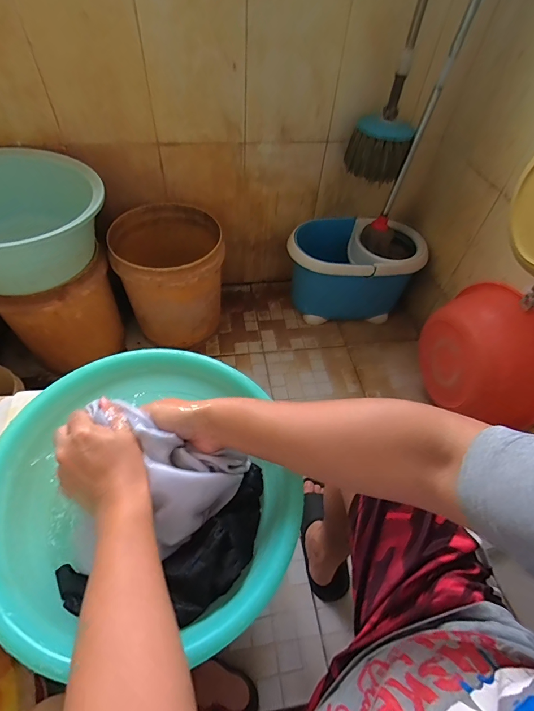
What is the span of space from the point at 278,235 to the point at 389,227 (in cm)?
38.5

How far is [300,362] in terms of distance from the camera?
1227mm

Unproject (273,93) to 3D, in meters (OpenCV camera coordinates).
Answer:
(0.015, -0.720, 1.006)

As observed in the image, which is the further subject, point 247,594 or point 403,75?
point 403,75

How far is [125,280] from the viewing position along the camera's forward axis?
3.274ft

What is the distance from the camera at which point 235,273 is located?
140.7 cm

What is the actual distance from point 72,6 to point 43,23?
0.251 ft

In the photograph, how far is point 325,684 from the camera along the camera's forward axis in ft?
1.325

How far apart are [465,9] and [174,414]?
1.260 metres

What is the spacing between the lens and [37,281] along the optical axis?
2.651 ft

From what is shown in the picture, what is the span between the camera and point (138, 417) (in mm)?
408

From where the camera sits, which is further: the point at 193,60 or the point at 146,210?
the point at 146,210

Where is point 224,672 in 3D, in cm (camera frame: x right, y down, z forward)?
(-8.5, 61.5, 67.0)

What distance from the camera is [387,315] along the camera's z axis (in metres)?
1.365

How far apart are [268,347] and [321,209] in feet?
1.714

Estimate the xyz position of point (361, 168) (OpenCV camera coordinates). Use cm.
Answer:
(26.9, -54.0, 105.9)

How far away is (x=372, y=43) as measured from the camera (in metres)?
0.960

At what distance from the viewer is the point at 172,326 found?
3.746 feet

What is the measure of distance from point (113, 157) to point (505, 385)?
124.1cm

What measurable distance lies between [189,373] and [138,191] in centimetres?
86.8

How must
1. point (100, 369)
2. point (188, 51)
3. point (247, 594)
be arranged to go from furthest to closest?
point (188, 51)
point (100, 369)
point (247, 594)

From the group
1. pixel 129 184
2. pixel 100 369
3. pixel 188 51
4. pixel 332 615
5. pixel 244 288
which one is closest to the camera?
pixel 100 369
